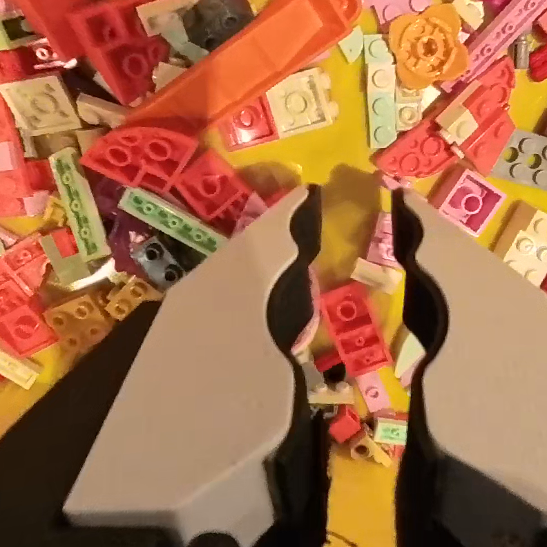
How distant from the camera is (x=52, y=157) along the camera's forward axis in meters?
0.169

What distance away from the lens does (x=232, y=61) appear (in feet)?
0.479

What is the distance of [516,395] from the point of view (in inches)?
2.92

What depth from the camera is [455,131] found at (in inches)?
5.82

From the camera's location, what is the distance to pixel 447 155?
0.531 feet

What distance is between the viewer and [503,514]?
0.063 m

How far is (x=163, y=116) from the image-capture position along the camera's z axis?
157 mm

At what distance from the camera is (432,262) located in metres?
0.101
